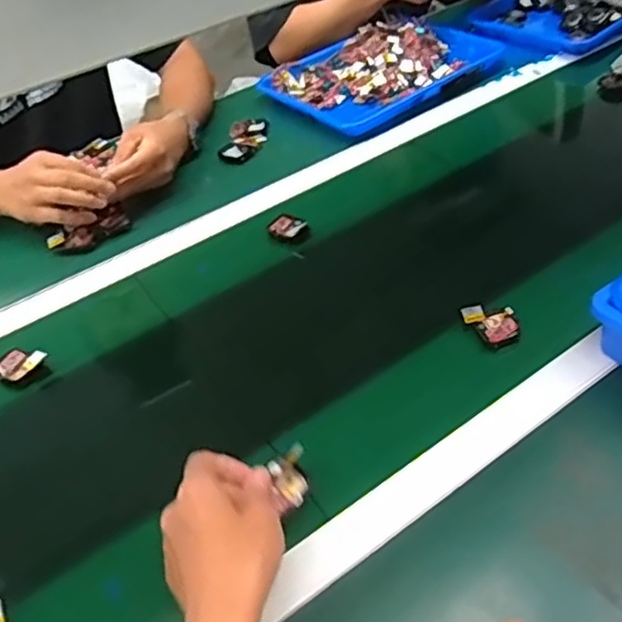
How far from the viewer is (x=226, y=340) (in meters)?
1.05

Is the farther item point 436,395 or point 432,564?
point 436,395

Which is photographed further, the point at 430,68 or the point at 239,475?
the point at 430,68

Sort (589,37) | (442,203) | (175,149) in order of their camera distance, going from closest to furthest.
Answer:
(175,149) < (589,37) < (442,203)

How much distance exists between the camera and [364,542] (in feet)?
1.49

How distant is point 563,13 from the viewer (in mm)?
1097

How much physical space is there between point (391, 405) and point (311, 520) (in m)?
0.17

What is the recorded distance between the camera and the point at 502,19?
42.39 inches

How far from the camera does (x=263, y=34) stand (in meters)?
1.19

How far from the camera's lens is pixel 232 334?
1044mm

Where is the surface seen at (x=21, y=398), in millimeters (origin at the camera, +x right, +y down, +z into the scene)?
(-278, 87, 656)

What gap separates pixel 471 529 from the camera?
46.2 centimetres

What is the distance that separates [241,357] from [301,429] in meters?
0.42

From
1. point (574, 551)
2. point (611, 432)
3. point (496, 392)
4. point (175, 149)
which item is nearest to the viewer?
point (574, 551)

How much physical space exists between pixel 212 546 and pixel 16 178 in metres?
0.56

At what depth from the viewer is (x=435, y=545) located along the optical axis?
461mm

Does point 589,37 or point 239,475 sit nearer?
point 239,475

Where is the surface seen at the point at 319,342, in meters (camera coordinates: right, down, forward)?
(0.015, 0.049, 0.986)

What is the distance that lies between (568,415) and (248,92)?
72.1 cm

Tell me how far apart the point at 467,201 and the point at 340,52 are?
0.48 metres

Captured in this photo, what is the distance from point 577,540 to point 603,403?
0.415ft

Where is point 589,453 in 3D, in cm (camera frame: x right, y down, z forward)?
(22.8, 11.6, 50.2)

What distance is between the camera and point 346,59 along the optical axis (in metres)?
1.02
